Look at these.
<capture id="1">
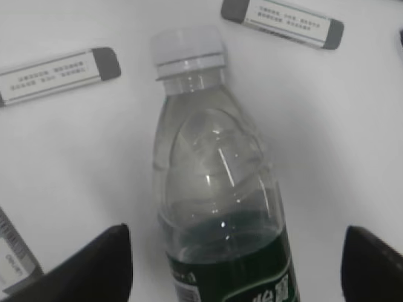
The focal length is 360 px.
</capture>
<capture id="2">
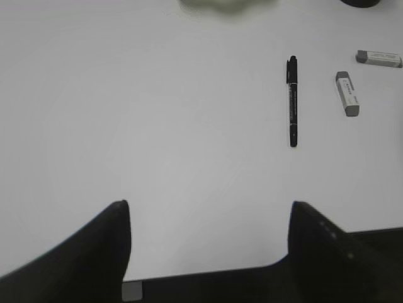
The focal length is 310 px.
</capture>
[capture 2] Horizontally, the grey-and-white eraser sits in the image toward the right.
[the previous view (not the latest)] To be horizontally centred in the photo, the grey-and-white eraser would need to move right.
